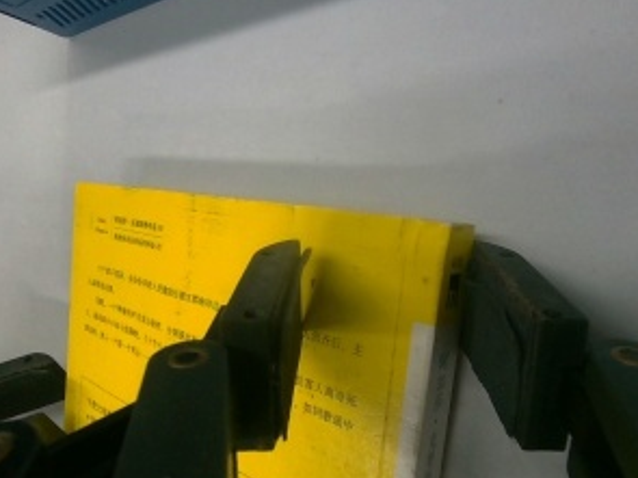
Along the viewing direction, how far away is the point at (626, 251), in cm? ~8.7cm
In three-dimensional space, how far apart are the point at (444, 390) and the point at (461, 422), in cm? ~1.8cm
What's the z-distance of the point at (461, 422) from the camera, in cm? ~10.5cm
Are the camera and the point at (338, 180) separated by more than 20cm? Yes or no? no
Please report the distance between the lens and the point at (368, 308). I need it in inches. ~3.4in
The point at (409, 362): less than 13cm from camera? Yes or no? yes
